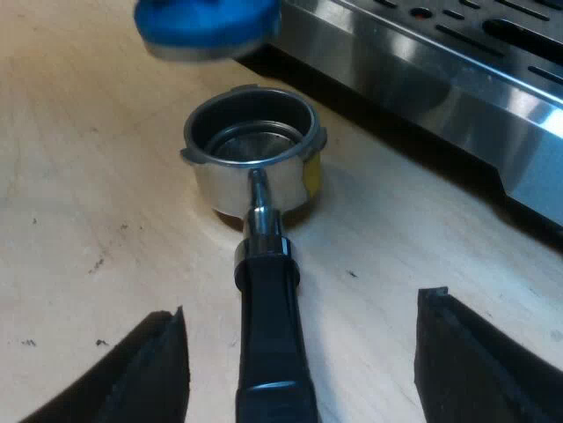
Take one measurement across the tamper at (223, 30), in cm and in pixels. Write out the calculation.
Actual span ≈ 4.7 cm
Endpoints: (137, 30), (278, 30)
Apparent span = 278 − 137 = 141 px
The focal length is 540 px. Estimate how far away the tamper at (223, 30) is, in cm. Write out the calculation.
Depth = focal length × actual span ÷ apparent span = 540 × 4.7 ÷ 141 = 18.0 cm
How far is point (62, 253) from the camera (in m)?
0.236
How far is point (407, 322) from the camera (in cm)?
21.8
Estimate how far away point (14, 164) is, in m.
0.272
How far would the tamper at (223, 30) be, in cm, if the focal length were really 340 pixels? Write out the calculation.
Depth = focal length × actual span ÷ apparent span = 340 × 4.7 ÷ 141 = 11.3 cm
